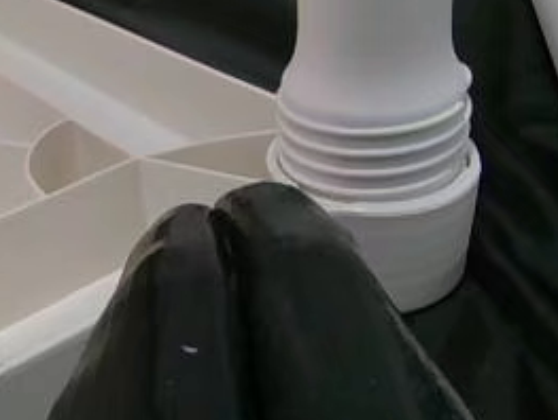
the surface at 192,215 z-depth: 8.8 centimetres
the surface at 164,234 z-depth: 8.3 centimetres
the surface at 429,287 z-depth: 20.2 centimetres
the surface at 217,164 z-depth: 20.9 centimetres
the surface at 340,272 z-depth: 7.3 centimetres
